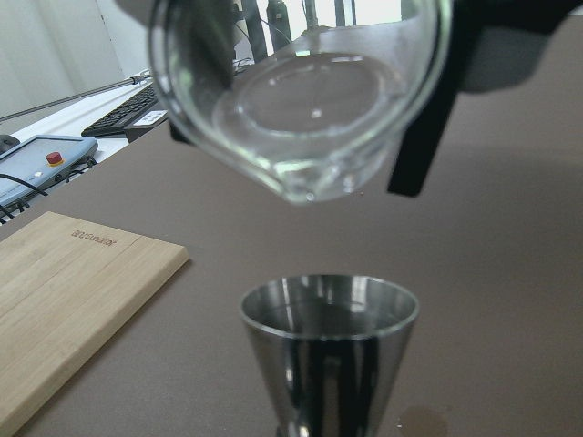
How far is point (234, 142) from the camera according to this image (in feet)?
0.266

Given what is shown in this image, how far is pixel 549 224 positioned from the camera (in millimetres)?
412

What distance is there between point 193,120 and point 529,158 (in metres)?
0.530

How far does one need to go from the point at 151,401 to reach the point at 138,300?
0.107m

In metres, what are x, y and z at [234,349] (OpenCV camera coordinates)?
(-0.047, 0.105, 0.348)

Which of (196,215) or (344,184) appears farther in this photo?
(196,215)

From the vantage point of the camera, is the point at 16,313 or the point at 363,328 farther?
the point at 16,313

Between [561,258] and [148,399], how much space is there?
0.367m

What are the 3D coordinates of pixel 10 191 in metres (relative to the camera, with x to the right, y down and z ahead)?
(-0.551, -0.057, 0.826)

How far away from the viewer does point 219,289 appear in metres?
0.407

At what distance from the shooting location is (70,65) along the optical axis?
226.6cm

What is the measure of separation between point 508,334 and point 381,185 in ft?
0.793

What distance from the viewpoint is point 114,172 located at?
2.162 ft

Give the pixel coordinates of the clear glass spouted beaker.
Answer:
(301, 90)

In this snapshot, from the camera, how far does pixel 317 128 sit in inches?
3.06

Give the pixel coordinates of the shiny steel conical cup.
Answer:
[330, 337]

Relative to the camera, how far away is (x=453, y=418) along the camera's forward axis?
0.903 feet

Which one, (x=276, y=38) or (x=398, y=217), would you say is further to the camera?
(x=398, y=217)

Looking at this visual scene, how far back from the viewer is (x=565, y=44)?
83.4 centimetres
